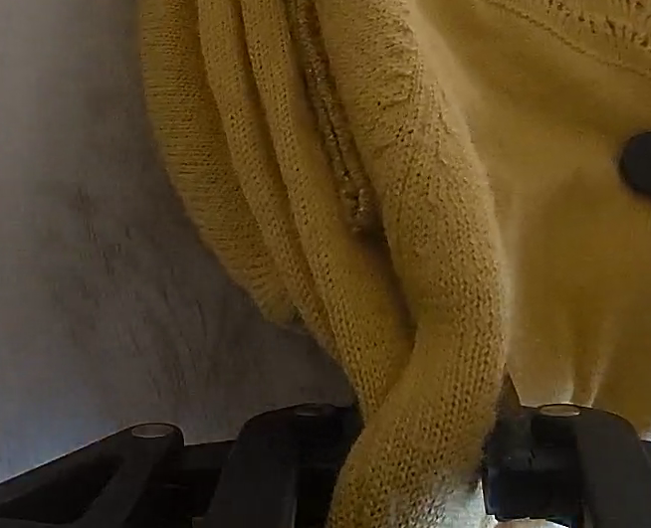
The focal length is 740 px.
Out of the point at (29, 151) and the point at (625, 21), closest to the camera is the point at (29, 151).
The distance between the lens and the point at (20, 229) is 13.2 cm.
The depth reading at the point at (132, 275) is 14.9 cm.
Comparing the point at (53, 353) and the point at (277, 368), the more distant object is the point at (277, 368).
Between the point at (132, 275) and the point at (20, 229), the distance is 2.6 cm.
